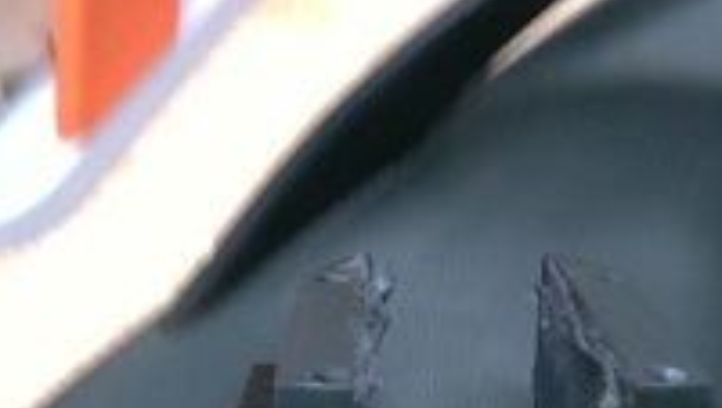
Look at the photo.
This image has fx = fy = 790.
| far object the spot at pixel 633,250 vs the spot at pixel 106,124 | The spot at pixel 106,124. |
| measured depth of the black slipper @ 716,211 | 5.8 in. |
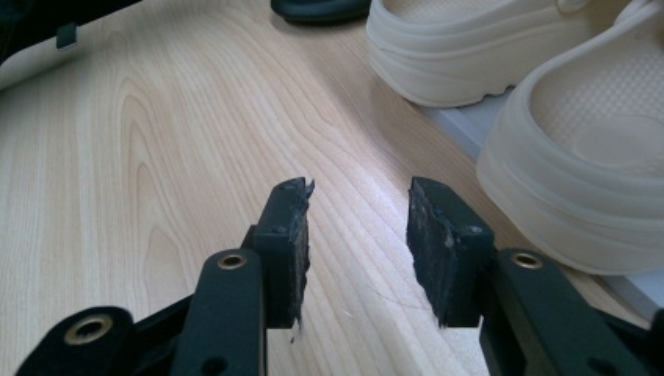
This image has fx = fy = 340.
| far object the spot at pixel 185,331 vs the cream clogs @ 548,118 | The cream clogs @ 548,118. |
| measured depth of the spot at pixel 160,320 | 2.6 in. |
